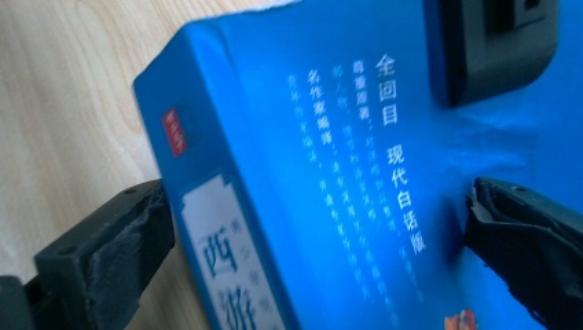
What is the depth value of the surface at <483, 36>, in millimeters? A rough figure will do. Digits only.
68

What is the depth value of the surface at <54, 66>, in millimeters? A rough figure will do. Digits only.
151

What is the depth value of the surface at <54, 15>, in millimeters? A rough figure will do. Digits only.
168

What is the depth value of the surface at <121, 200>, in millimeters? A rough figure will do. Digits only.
75

